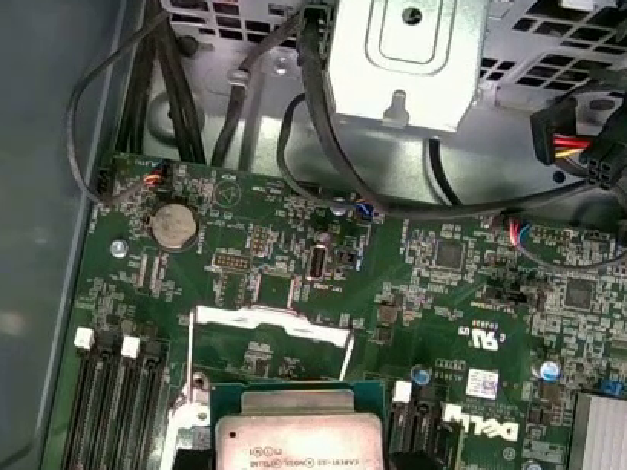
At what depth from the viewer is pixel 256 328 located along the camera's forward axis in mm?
269

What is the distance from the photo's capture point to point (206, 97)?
0.293 m

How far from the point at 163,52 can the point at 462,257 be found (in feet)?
0.550

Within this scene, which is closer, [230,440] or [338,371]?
[230,440]

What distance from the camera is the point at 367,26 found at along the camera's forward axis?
7.79 inches

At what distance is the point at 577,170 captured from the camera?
0.871 ft

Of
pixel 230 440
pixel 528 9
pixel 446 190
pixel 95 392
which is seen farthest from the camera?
pixel 446 190

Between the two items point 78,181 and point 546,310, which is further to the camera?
point 546,310

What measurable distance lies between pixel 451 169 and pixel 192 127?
0.408ft

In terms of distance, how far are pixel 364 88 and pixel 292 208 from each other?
90 millimetres

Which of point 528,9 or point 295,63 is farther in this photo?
point 295,63

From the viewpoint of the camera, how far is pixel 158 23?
268mm

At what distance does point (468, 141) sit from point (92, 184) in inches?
6.92

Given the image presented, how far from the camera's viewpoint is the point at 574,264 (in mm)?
279

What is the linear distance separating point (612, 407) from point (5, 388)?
24.7 cm

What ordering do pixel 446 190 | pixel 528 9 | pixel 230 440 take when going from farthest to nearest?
pixel 446 190 > pixel 528 9 > pixel 230 440

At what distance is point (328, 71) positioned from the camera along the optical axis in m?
0.196

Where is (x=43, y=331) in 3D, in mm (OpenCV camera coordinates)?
(-113, 40, 243)

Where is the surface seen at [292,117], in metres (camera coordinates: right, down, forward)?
(-0.011, -0.057, 0.291)

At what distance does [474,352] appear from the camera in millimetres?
273

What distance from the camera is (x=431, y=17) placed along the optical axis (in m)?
0.199

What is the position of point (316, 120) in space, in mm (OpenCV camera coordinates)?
(1, -40, 210)

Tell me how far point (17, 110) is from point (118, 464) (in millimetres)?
159
